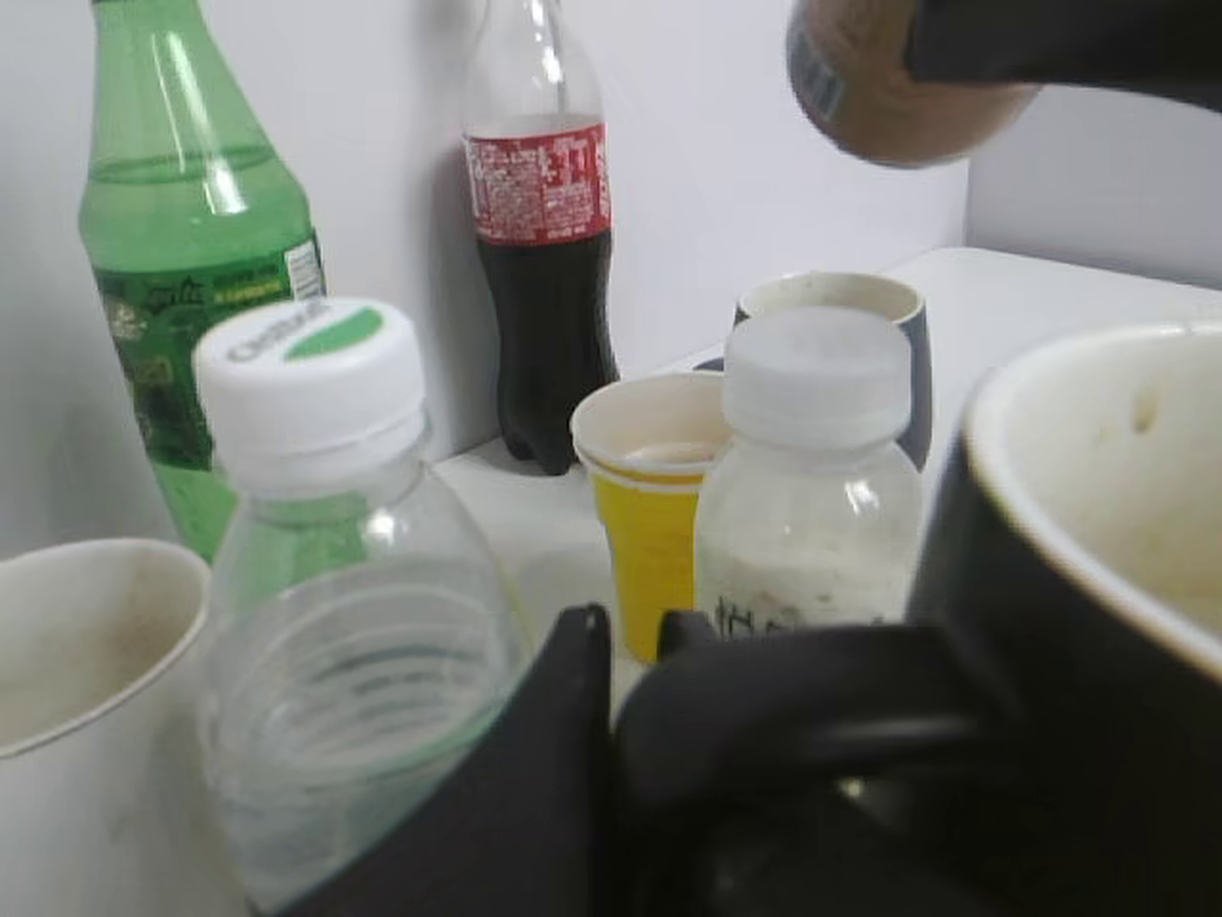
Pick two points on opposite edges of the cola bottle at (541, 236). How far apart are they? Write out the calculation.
True size ≈ 5.8 cm
Edge pixels: (477, 240), (611, 232)
Size in the image = √((611 - 477)² + (240 - 232)²) = 134 px
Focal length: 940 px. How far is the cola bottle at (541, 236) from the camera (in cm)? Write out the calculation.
Depth = focal length × true size / size in the image = 940 × 5.8 / 134 = 40.7 cm
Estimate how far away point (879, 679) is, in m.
0.075
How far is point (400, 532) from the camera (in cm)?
14.6
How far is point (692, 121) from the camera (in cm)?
51.4
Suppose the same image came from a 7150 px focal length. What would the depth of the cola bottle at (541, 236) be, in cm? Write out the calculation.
Depth = focal length × true size / size in the image = 7150 × 5.8 / 134 = 309.5 cm
